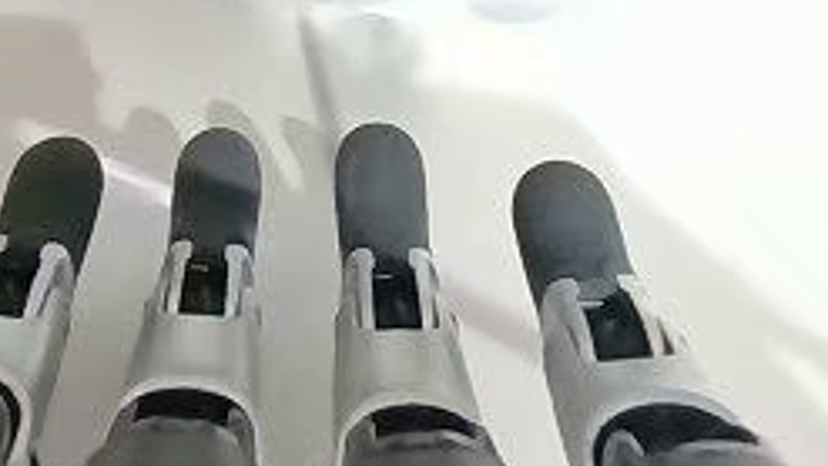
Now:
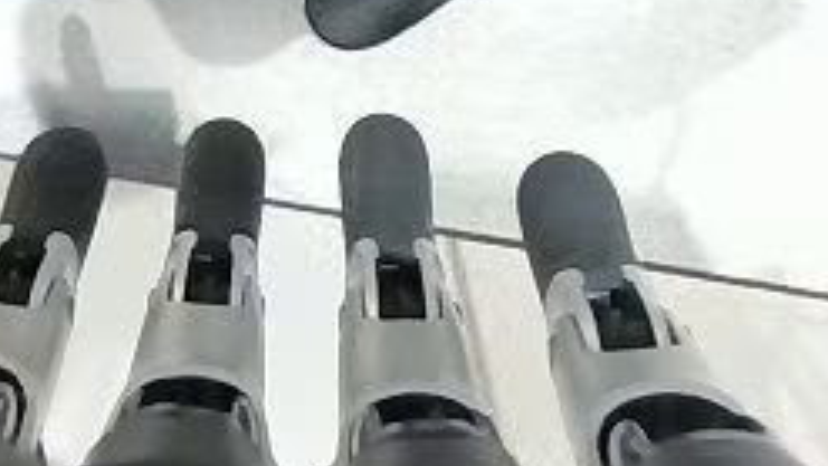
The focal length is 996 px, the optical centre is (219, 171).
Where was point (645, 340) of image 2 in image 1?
on the gripper
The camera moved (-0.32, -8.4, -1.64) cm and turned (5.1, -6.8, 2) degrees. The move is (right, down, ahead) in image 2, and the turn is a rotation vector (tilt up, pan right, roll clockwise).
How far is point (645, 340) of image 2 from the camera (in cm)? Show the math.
Match in image 1: it moves with the camera, so can't triangulate
Depth: about 9.8 cm
